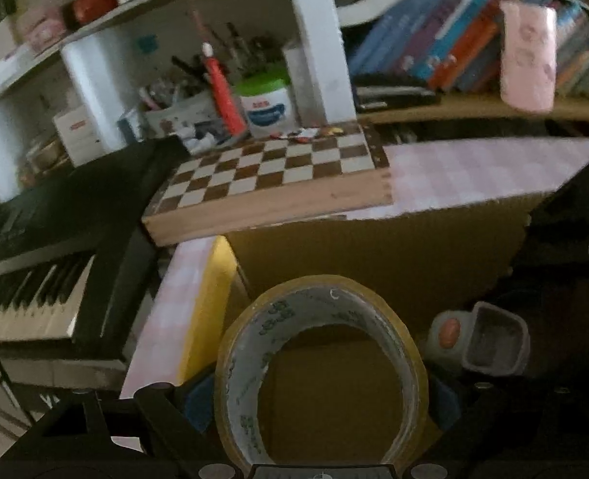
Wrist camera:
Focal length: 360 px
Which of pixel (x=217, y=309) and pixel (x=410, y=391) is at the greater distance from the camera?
Pixel (x=217, y=309)
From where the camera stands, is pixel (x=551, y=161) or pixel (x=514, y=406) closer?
Pixel (x=514, y=406)
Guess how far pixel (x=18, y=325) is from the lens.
0.375 metres
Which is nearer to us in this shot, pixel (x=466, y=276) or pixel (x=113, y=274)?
Pixel (x=466, y=276)
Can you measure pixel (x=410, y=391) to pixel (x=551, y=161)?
0.439 metres
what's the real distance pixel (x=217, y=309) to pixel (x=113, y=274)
0.254 metres
